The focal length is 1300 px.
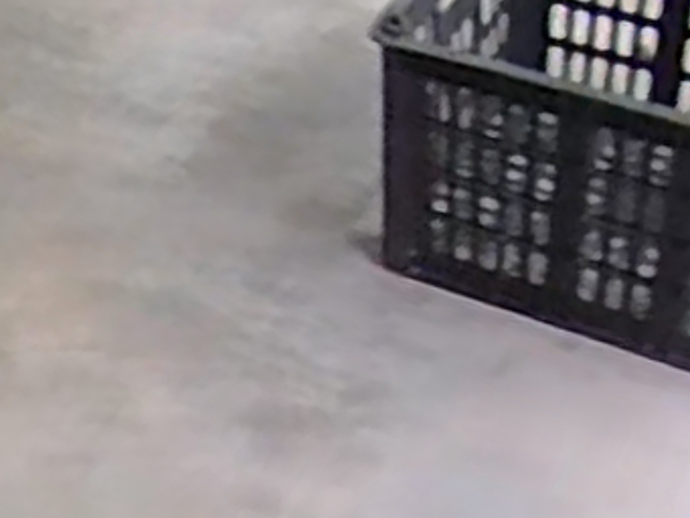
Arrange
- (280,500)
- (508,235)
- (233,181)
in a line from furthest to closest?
(233,181)
(508,235)
(280,500)

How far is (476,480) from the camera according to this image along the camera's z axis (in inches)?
44.68

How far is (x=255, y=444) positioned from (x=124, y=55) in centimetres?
65.3

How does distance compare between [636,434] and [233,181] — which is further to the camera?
[233,181]

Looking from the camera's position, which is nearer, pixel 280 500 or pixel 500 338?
pixel 280 500

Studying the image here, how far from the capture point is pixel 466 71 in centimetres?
107.4

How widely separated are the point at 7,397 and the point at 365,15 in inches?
26.30

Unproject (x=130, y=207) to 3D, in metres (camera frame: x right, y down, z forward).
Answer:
(-0.234, -0.057, 1.438)

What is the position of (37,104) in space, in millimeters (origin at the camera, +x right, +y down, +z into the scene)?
(-365, -185, 1570)

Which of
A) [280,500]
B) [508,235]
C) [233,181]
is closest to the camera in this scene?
[280,500]

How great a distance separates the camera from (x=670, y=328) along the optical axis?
3.945 ft

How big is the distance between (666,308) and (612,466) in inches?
6.39

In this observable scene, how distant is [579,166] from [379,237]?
0.268m

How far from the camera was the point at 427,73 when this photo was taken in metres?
1.117

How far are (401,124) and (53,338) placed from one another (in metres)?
0.410

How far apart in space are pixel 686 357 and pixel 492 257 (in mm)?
208

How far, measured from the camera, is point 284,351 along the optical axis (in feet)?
4.118

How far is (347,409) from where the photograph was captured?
3.902 ft

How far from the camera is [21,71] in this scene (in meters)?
1.613

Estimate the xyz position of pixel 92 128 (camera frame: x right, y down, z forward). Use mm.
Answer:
(-293, -152, 1530)

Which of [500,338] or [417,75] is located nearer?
[417,75]

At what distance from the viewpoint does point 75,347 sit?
1294 mm

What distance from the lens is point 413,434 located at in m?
1.168
